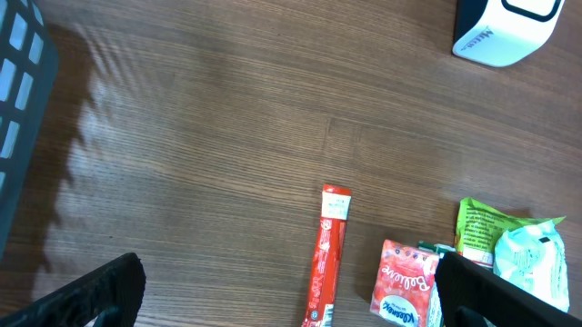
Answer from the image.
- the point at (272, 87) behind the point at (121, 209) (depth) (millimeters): 43
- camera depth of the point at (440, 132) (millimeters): 348
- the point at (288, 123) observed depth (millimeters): 309
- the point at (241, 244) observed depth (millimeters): 285
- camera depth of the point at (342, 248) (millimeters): 301
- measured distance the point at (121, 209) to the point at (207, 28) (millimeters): 196
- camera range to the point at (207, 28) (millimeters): 301
